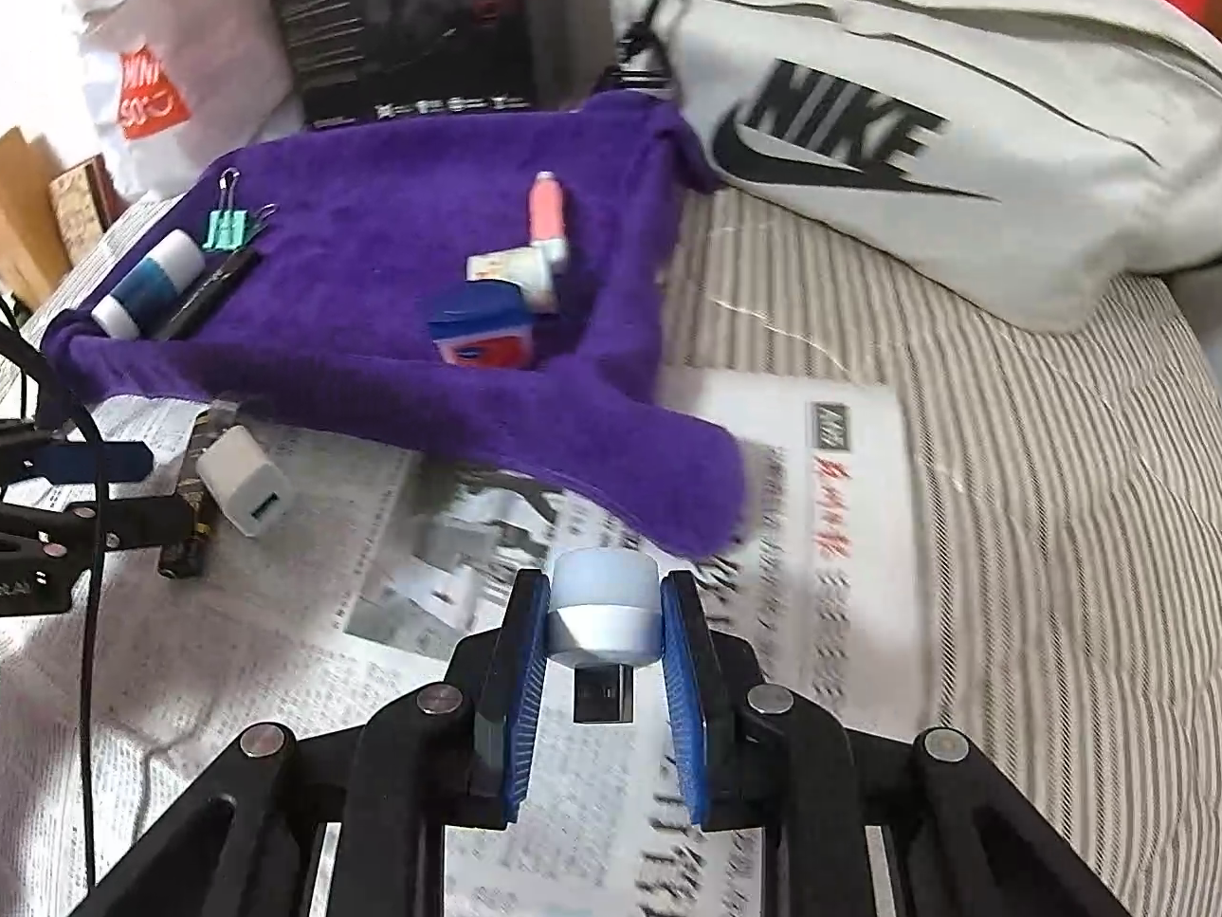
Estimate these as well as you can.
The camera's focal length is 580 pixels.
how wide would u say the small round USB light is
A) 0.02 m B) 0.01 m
A) 0.02 m
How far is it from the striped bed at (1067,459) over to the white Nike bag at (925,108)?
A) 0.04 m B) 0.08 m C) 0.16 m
C) 0.16 m
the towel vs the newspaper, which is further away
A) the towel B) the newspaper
A) the towel
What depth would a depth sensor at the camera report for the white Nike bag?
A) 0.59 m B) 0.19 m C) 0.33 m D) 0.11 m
B) 0.19 m
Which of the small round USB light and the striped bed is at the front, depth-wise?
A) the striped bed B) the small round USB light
B) the small round USB light
